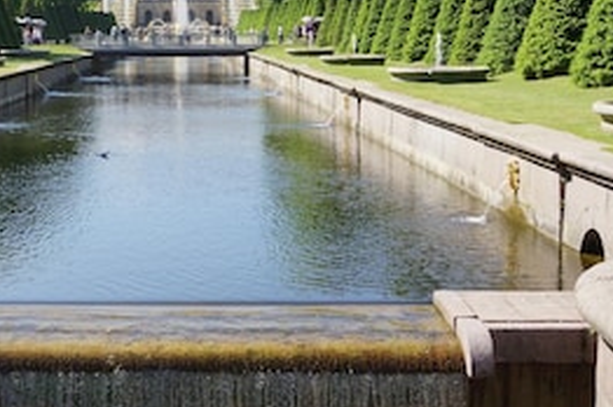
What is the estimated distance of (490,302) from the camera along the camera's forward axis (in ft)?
27.4

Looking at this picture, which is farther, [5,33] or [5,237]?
[5,33]

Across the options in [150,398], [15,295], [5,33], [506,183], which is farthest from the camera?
[5,33]

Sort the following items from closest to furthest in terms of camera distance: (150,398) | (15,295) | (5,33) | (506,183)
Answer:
(150,398) → (15,295) → (506,183) → (5,33)

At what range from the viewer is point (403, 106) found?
21918 mm

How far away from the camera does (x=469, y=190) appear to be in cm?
1736

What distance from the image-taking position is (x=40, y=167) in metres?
20.1

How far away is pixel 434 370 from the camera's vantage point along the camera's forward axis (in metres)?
7.71

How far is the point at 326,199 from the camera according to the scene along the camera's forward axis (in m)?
16.7

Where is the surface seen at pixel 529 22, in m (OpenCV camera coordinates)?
(5.72, -4.70, 29.37)

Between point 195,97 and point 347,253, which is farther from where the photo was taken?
point 195,97

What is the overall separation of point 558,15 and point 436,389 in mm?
22203

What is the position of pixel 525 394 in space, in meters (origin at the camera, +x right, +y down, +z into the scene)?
(1.44, 1.27, 7.76)

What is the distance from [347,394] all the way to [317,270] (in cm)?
450

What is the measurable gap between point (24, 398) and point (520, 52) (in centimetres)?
2366

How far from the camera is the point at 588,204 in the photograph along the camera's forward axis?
41.9 feet

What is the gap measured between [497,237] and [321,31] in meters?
49.0

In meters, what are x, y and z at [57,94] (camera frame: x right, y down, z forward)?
(-9.29, -4.05, 40.62)

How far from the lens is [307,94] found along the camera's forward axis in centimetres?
3585

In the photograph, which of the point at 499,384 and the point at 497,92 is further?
the point at 497,92

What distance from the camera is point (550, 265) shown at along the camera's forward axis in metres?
12.7

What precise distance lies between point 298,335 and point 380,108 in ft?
55.0

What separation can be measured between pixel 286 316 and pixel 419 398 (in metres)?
1.36
